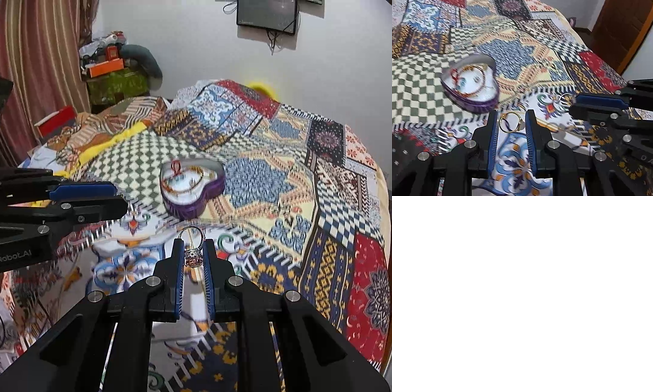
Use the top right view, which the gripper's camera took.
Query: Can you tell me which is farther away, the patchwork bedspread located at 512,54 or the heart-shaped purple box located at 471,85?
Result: patchwork bedspread
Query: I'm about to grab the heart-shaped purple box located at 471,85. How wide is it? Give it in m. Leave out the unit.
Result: 0.086
